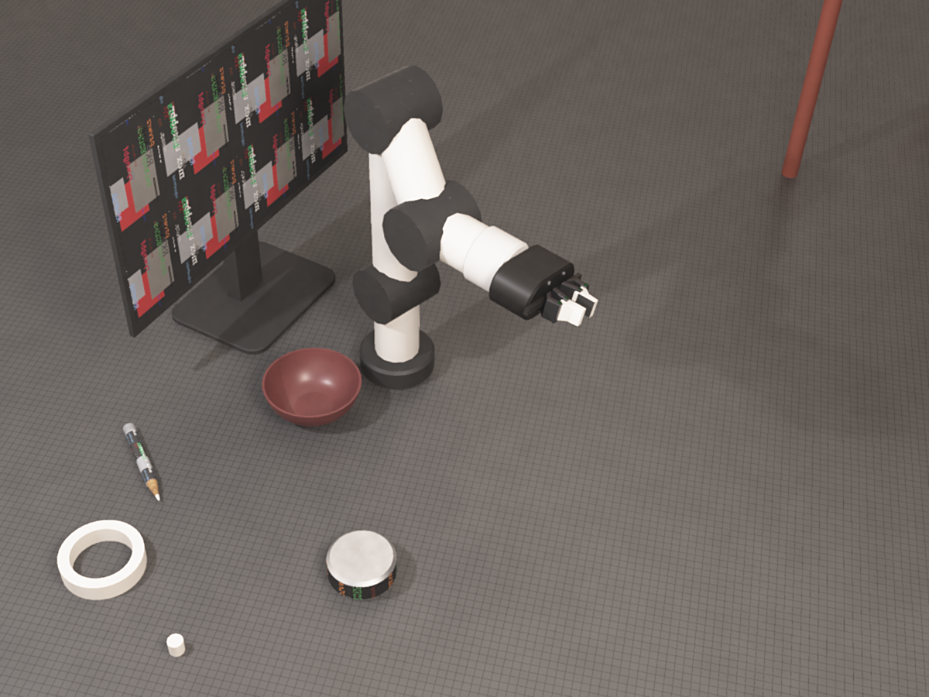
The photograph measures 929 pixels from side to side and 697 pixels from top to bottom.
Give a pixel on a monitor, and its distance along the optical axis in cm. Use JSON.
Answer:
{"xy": [226, 177], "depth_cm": 170.8}

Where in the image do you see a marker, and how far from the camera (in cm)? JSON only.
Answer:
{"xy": [142, 458], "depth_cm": 163.7}

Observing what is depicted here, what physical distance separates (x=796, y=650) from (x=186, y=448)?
824 millimetres

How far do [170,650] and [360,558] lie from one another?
0.243 m

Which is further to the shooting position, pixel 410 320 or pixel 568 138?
pixel 568 138

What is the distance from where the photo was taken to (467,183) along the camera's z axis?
2.136m

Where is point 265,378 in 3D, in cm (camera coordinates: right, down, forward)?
(-27.3, 4.1, 170.5)

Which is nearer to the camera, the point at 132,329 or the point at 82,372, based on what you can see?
the point at 132,329

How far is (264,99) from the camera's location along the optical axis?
1721mm

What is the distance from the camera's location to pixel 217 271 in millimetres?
1930

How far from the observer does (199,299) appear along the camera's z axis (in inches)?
74.07

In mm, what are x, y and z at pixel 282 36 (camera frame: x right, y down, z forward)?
(-249, -428, 1705)

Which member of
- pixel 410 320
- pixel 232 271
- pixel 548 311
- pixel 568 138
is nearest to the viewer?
pixel 548 311

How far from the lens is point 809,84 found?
6.737 ft

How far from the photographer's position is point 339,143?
76.85 inches

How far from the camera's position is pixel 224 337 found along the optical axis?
71.73 inches

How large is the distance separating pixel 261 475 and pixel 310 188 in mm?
643

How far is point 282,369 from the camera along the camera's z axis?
1.742 metres

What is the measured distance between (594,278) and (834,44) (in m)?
0.936
